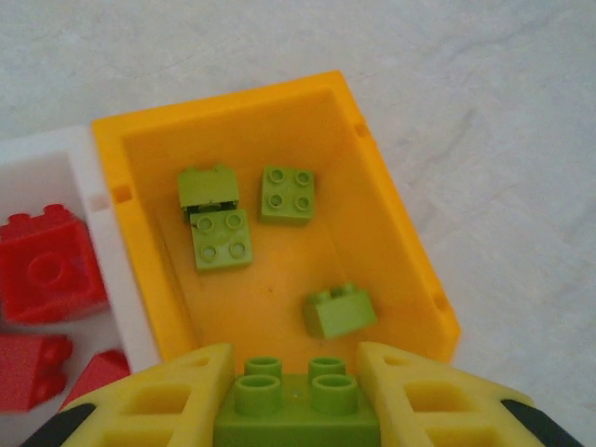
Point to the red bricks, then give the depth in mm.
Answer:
(47,265), 144 mm

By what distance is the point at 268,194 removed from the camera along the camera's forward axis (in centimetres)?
21.7

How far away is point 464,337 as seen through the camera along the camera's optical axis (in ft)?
0.81

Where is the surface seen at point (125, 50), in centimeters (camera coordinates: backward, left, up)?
(-24.5, 11.3, 11.8)

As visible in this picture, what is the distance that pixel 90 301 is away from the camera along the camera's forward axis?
0.490 ft

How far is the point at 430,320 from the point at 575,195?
22.9cm

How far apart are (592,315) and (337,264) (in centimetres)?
20.7

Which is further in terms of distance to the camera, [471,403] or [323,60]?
[323,60]

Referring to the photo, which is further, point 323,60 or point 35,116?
point 323,60

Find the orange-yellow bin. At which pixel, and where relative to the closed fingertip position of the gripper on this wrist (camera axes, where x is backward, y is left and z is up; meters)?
(223,98), offset (-0.071, 0.032, 0.092)

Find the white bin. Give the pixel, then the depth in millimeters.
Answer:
(88,176), 144 millimeters

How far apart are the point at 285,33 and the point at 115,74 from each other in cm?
12.6

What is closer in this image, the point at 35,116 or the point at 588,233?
the point at 35,116

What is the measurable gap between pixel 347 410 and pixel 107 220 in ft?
0.38

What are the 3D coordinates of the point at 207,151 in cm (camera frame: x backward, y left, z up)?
(-18.6, 4.3, 3.7)

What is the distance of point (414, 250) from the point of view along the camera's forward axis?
0.17 m

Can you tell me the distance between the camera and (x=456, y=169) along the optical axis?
28.0cm

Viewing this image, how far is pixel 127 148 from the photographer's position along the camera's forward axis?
155mm

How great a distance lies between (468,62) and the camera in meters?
0.31

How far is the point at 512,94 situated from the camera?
1.027ft

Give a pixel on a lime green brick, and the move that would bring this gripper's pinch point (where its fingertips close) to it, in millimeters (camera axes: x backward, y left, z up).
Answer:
[296,411], offset (21, 0, -2)
